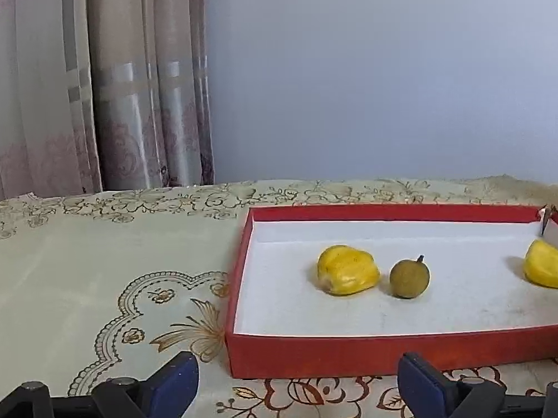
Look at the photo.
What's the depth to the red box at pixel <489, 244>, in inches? Around 15.0in.
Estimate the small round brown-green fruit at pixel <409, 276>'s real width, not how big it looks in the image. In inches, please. 1.2in
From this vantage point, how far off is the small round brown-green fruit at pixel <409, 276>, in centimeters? Estimated at 29.7cm.
